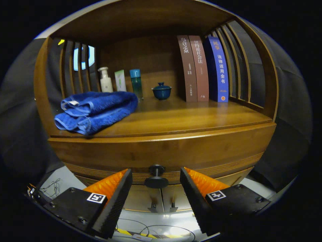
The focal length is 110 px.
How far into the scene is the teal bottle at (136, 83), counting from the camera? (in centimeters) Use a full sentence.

The z-distance from the camera to the teal bottle at (136, 83) is 38 centimeters.

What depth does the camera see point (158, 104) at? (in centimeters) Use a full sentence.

Looking through the camera, point (158, 104) is about 32 centimeters away.

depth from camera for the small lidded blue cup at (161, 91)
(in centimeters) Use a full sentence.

Looking through the camera, the small lidded blue cup at (161, 91) is about 35 centimeters away.

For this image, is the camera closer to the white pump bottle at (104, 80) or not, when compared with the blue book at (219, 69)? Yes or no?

No

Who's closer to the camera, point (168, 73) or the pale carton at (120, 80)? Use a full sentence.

Of point (168, 73) and the pale carton at (120, 80), nearest the camera position is the pale carton at (120, 80).

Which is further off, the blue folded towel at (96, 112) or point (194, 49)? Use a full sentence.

Between point (194, 49) and the blue folded towel at (96, 112), the one that lies farther from the camera is point (194, 49).

